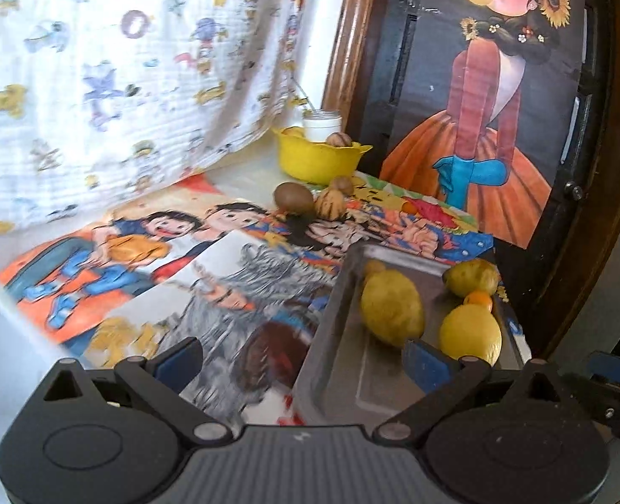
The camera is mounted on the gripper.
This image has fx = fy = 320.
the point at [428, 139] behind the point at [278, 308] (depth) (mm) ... 624
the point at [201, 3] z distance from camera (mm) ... 285
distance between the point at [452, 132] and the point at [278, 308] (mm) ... 870
